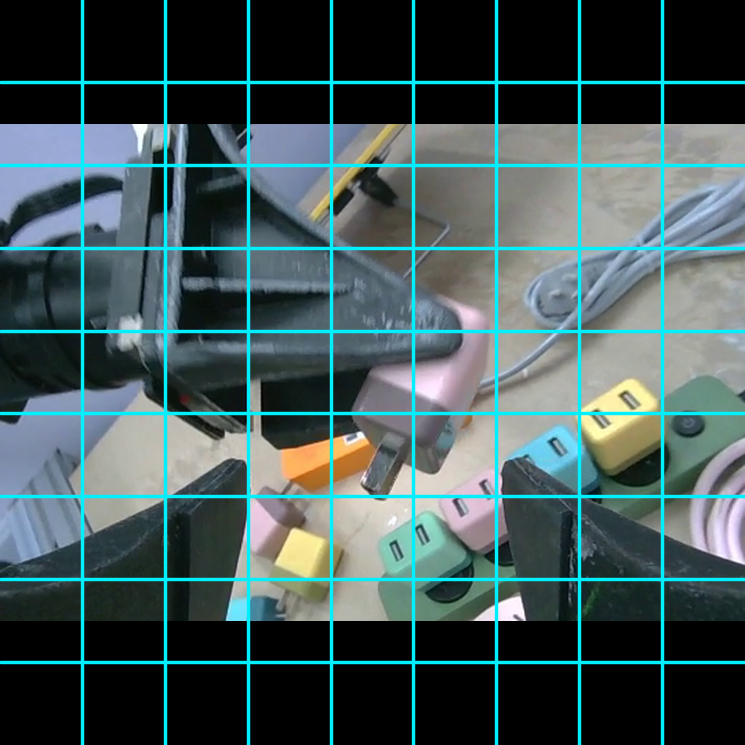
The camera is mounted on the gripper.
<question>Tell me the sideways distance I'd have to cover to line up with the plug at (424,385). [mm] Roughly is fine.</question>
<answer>Right by 14 mm.</answer>
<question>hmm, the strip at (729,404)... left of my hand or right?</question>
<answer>Right.</answer>
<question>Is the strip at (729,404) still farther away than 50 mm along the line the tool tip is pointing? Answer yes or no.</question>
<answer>Yes.</answer>
